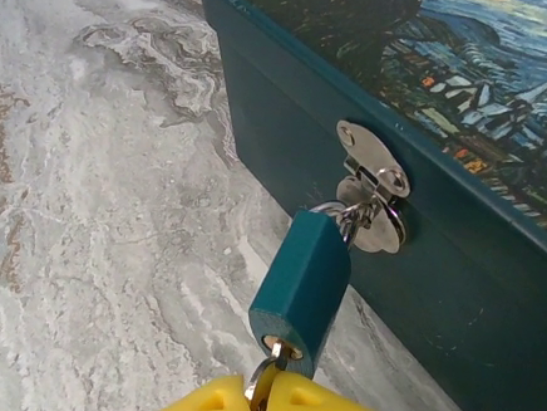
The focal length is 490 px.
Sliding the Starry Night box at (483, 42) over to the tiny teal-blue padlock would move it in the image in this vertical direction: down.
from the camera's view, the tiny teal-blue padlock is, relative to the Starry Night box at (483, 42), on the left.
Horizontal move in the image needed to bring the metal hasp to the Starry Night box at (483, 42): right.
